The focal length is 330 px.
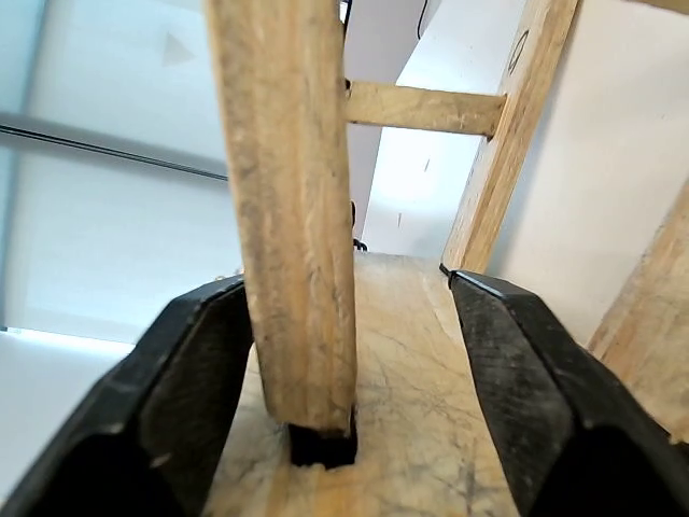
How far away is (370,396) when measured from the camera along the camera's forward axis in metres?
0.093

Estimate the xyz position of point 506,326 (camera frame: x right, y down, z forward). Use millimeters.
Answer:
(32, 12, 67)

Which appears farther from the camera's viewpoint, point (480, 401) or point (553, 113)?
point (553, 113)

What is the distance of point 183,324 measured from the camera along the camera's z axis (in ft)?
0.203

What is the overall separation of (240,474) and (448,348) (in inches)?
3.09

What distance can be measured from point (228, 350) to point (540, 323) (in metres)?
0.065

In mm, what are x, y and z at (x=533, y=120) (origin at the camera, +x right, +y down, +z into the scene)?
(104, -85, 187)

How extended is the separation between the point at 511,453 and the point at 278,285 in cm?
5.8

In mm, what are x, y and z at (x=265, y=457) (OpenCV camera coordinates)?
(-19, 42, 74)

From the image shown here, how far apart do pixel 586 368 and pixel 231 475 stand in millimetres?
72

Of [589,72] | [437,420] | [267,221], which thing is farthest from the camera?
[589,72]

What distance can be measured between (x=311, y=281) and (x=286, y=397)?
0.027m

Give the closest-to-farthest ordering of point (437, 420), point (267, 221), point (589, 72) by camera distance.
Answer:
point (267, 221)
point (437, 420)
point (589, 72)

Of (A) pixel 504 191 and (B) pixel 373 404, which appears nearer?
(B) pixel 373 404

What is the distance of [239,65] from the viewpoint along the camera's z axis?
0.189ft

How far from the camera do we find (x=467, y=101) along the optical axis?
0.196 meters

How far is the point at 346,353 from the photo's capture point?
68 millimetres

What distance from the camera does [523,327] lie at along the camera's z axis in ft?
0.205

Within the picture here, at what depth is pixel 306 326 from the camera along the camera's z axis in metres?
0.066

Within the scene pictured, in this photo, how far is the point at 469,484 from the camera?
72mm

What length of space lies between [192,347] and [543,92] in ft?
0.717

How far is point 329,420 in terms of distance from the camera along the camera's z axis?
0.234 ft

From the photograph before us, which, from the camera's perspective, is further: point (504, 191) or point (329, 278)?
point (504, 191)
